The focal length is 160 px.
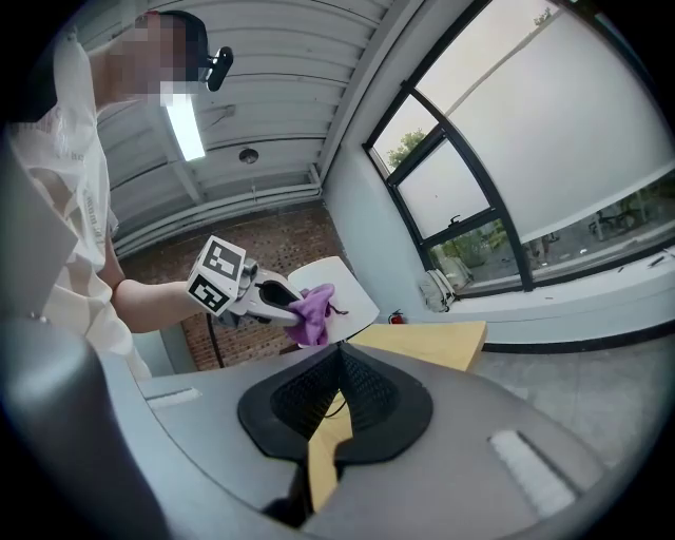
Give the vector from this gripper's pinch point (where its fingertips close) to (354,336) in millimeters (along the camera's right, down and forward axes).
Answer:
(85, 340, 706)

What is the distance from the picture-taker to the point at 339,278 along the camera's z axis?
347 mm

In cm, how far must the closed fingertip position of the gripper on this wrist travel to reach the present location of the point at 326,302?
15.8

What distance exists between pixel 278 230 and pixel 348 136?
1.64 metres

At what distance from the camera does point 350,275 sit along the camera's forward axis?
37.1cm

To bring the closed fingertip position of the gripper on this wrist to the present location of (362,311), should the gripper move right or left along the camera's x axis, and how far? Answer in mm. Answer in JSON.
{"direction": "right", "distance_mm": 53}

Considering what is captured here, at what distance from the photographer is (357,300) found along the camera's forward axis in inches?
13.14

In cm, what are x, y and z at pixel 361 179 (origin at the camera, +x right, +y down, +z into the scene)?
(24.7, -100.0, 175.8)

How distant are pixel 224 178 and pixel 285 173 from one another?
928 mm

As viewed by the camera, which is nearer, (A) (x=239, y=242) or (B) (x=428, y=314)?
(B) (x=428, y=314)

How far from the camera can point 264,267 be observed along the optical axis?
6.988 feet

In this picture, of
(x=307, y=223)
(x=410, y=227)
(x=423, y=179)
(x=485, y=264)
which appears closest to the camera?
(x=485, y=264)

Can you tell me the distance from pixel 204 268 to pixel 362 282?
2.38 m

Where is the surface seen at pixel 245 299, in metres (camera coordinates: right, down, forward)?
(-0.143, 0.053, 0.216)

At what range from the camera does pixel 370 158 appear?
1808mm

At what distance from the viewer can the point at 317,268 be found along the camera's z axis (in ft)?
1.15

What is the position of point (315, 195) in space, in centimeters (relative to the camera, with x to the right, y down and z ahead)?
(-40.4, -112.9, 249.6)

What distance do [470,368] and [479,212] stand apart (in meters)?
1.31

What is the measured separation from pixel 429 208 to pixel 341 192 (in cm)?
126.5

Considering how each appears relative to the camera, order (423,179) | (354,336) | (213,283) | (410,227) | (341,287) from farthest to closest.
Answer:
(410,227) > (423,179) > (354,336) > (341,287) > (213,283)

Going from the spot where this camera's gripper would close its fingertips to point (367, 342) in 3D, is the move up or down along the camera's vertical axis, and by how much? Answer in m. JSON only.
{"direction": "down", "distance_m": 0.305}

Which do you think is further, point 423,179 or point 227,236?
point 227,236

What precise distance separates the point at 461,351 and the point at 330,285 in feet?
1.29

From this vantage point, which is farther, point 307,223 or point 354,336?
point 307,223

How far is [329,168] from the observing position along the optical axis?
2.25m

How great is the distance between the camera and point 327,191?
2.55m

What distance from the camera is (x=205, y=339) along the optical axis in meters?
1.60
